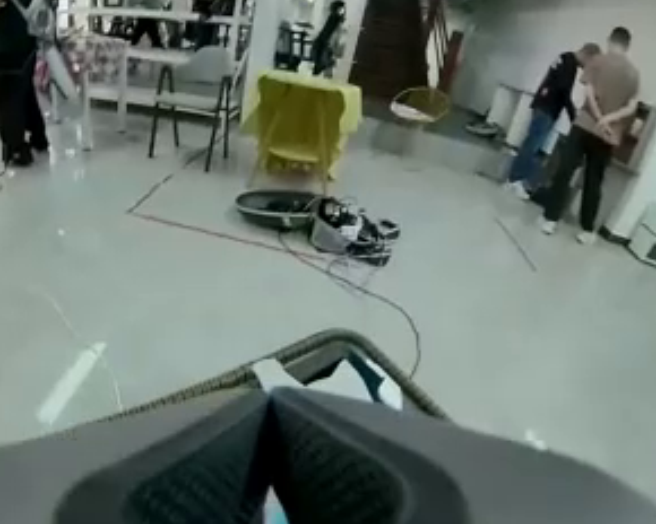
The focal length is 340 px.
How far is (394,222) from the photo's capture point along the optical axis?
6.616 ft

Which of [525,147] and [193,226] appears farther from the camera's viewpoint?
[525,147]

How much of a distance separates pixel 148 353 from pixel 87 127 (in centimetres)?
206.4

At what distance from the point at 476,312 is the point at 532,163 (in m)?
2.458

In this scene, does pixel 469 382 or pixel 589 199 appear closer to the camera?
pixel 469 382

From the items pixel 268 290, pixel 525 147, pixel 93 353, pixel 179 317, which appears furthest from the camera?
pixel 525 147

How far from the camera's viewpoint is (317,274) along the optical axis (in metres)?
1.541

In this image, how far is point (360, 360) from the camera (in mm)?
292

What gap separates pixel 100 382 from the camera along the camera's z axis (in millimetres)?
850

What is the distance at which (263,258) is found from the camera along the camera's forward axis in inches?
60.45

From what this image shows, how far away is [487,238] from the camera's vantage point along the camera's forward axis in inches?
90.25

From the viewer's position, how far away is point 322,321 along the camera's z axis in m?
1.314

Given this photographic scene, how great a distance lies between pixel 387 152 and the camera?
3506mm

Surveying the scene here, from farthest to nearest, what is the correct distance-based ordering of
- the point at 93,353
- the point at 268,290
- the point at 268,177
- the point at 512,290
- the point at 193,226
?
the point at 268,177 > the point at 512,290 > the point at 193,226 > the point at 268,290 > the point at 93,353

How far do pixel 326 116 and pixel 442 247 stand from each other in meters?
1.025

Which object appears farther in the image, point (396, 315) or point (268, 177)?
point (268, 177)

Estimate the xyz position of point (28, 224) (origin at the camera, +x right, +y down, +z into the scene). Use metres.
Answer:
(-1.435, -0.147, 1.264)

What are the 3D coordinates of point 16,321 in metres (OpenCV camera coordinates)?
(-1.042, 0.239, 0.881)

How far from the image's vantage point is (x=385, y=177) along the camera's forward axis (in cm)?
283.3

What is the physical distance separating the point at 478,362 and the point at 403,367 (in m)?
0.338

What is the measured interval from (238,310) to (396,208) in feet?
4.793

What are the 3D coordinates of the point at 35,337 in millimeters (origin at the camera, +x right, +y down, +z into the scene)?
(-939, 279, 872)

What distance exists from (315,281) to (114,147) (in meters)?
1.910
